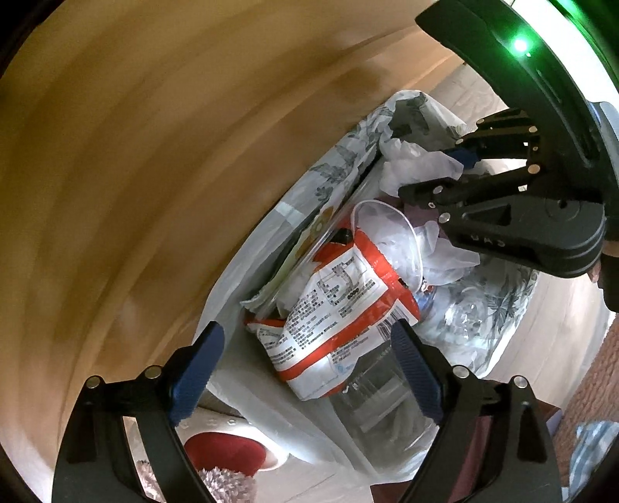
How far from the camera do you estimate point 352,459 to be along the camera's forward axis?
11.7cm

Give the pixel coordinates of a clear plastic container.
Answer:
[382,402]

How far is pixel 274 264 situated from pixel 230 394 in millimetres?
85

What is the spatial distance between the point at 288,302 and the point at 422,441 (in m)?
0.156

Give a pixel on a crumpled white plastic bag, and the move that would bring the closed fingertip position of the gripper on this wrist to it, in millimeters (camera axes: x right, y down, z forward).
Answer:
(418,170), offset (76, -96, 11)

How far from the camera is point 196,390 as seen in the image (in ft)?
0.247

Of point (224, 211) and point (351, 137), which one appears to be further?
point (351, 137)

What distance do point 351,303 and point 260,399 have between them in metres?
0.090

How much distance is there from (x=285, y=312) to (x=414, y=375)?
121mm

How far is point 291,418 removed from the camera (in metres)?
0.127

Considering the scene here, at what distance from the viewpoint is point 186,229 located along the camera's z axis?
0.079 metres

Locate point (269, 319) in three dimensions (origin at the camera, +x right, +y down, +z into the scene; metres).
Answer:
(-0.029, 0.048, 0.188)

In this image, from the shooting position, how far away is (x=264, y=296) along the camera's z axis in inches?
6.53

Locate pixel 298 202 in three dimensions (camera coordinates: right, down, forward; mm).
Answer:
(-4, -31, 128)

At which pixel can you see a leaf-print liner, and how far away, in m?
(341, 166), 0.129 m

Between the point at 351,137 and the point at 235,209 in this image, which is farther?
the point at 351,137

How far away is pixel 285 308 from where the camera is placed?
18.3 centimetres

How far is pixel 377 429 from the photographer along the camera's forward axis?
0.163 metres

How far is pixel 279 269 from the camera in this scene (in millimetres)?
156

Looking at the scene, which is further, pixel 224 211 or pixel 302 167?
pixel 302 167
